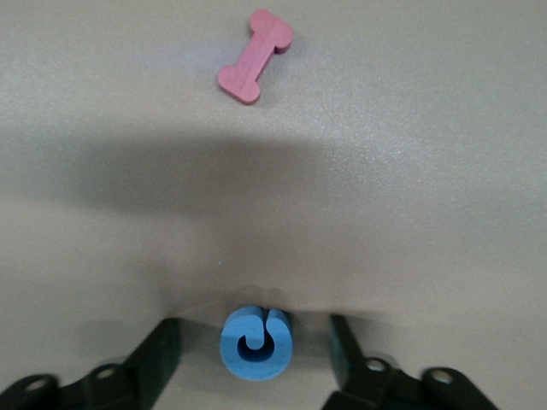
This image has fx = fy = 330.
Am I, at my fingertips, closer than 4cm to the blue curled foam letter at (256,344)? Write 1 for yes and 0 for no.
1
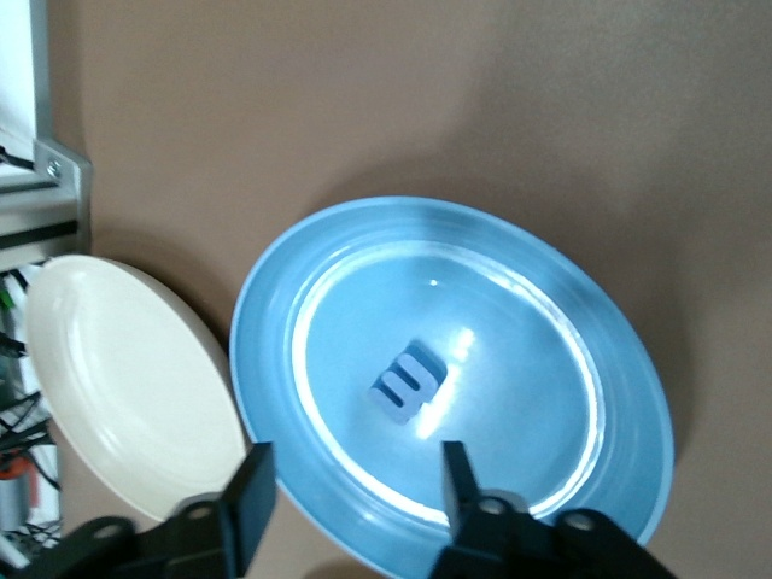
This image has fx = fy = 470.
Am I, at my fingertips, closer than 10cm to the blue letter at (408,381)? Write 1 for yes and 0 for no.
1
